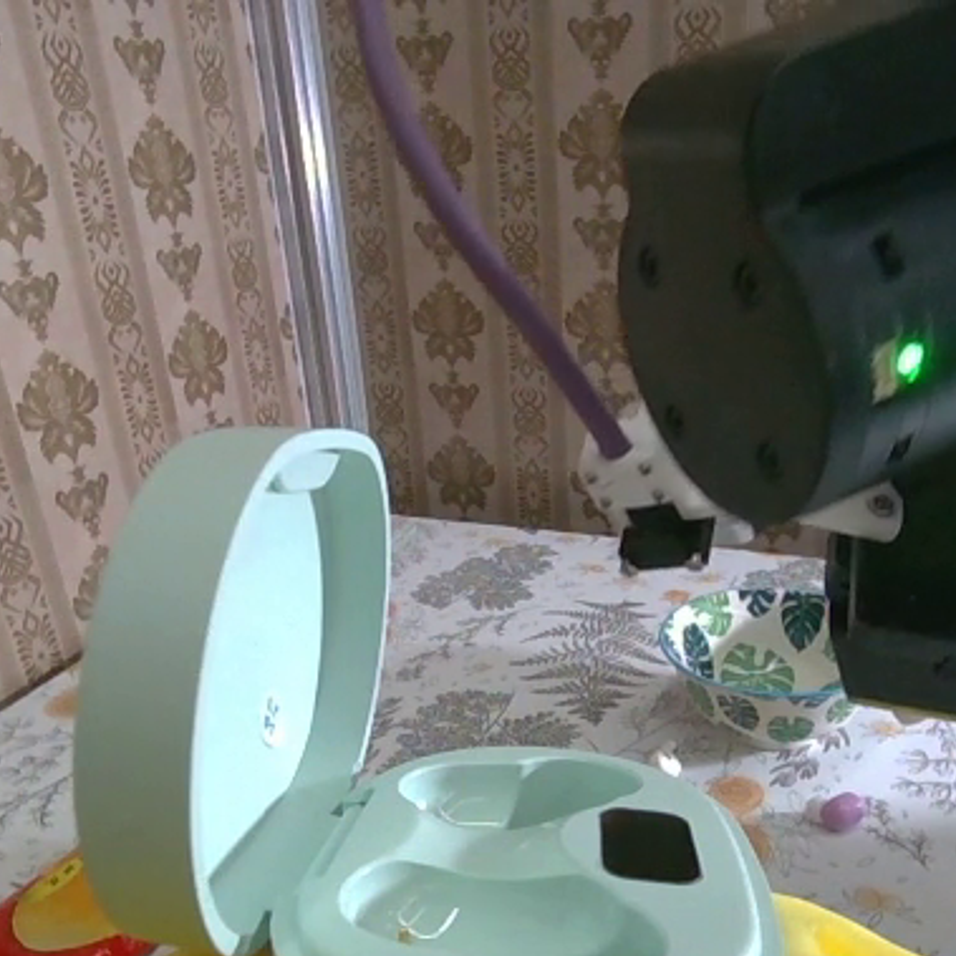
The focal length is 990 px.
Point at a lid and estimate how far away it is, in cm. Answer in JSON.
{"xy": [190, 788], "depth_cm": 5.8}
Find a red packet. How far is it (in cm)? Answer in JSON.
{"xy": [44, 944], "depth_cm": 40.2}
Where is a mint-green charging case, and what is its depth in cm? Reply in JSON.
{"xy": [525, 939], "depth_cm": 7.2}
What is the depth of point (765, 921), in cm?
7.5
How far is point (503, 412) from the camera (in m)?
0.860
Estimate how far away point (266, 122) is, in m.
0.794
